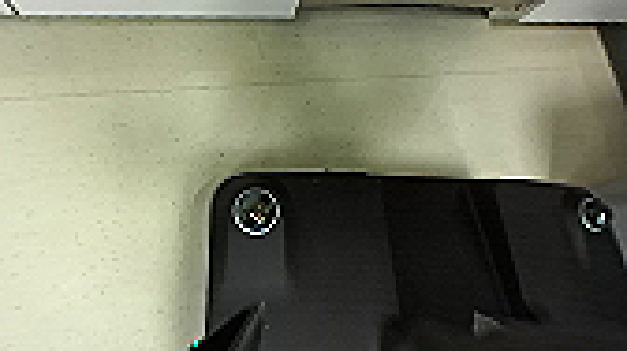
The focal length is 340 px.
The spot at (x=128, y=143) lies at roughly 70.8 cm from the camera.
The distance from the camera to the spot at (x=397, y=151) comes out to 85.4 cm.
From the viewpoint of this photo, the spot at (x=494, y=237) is 52.5 cm away.
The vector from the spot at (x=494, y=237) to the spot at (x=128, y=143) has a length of 71.1 cm.
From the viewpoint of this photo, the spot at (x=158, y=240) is 67.5 cm away.
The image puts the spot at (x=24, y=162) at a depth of 66.5 cm.
